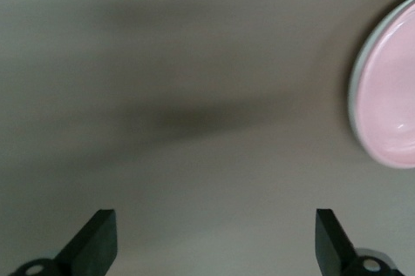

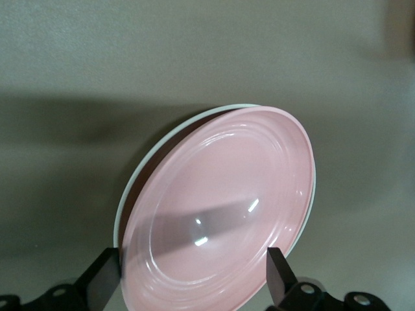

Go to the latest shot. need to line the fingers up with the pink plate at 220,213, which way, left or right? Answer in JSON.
{"estimate": "right"}
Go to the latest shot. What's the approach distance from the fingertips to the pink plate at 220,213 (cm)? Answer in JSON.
{"estimate_cm": 5.3}
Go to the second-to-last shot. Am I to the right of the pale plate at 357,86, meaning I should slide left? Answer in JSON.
{"estimate": false}
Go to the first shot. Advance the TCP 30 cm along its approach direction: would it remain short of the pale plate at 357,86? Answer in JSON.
{"estimate": false}
